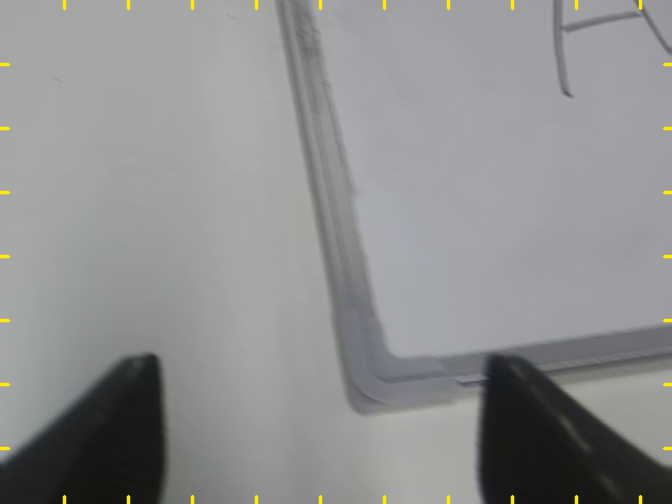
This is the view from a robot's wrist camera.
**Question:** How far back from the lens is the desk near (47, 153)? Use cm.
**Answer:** Looks like 41.2 centimeters.

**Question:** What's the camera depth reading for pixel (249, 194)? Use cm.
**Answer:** The camera is 40.1 centimeters from pixel (249, 194).

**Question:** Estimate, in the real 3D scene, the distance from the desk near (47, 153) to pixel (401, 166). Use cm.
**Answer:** My estimate is 20.6 centimeters.

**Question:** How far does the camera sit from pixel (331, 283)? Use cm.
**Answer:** It's roughly 37.3 centimeters from the lens.

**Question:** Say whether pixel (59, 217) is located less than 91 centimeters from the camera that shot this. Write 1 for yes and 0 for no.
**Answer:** 1

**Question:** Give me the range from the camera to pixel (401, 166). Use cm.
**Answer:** About 40.9 centimeters from the camera.

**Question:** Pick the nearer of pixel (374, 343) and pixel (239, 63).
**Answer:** That would be pixel (374, 343).

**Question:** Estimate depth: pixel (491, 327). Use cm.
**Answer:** 36.4 centimeters, roughly.

